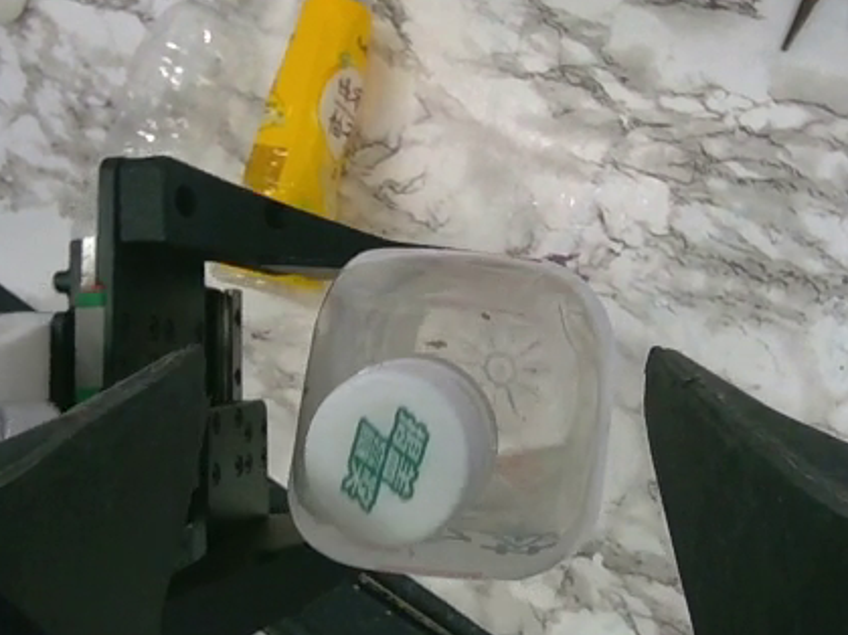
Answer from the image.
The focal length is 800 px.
If the picture loses rows of pixels from its top, does the white cap seen at (399, 443) outlast the yellow bottle seen at (300, 144)? yes
If detections are sorted by top-left-origin y in ascending order, which comes first, the yellow bottle seen at (300, 144) or the white cap seen at (399, 443)? the yellow bottle
